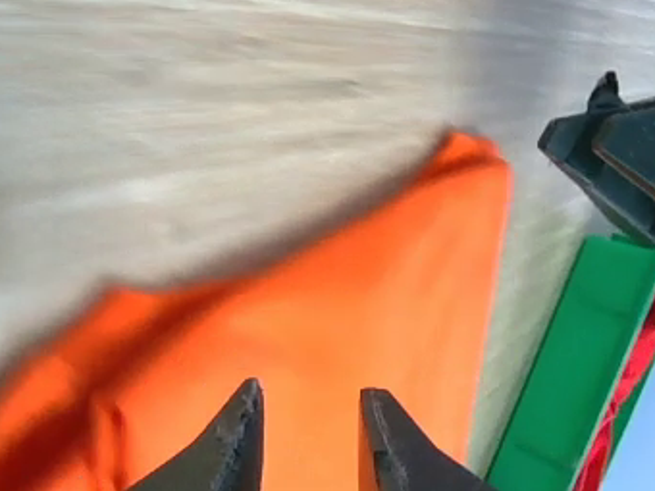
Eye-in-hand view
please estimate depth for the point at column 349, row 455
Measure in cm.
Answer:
26.8 centimetres
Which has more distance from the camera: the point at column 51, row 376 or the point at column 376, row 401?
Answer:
the point at column 51, row 376
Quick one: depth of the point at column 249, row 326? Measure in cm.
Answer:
21.2 centimetres
